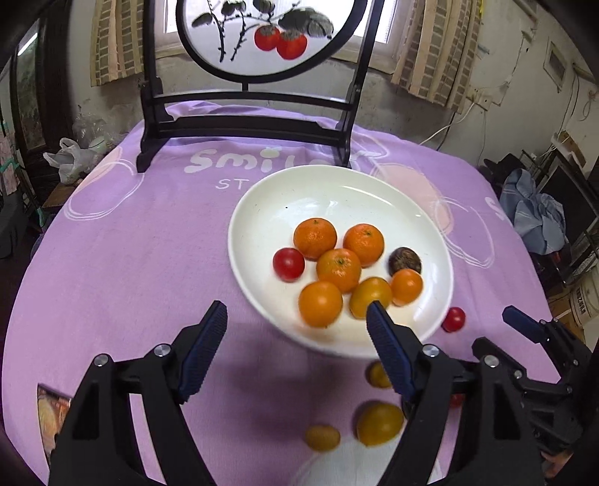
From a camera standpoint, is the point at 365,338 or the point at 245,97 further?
the point at 245,97

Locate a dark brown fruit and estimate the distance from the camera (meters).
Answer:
[403, 260], 0.229 meters

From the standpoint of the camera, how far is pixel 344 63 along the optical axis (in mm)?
689

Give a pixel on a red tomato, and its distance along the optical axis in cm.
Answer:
[455, 319], 20.1 cm

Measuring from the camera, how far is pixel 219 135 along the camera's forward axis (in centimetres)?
34.8

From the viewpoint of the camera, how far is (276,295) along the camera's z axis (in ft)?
0.685

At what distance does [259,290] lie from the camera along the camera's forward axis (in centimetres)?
19.7

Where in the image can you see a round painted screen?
(262, 33)

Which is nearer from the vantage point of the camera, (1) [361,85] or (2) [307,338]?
(2) [307,338]

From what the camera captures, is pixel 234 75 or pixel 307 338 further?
pixel 234 75

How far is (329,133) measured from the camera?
34.9 centimetres

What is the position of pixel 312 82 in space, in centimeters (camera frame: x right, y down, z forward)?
(6.9, -67.2, 76.5)

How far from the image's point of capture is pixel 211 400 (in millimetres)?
148

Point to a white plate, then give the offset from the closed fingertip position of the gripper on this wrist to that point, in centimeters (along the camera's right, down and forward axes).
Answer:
[262, 209], offset (-3.9, -7.8, 13.4)

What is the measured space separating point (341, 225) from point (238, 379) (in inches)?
8.12

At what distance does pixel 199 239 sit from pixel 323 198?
0.544ft

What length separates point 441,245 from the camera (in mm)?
249

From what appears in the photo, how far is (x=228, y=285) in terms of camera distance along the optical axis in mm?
215

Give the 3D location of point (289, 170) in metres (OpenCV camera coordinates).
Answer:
(-0.008, -0.099, 0.290)

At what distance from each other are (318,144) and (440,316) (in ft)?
1.131

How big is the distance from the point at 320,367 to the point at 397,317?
0.305 feet
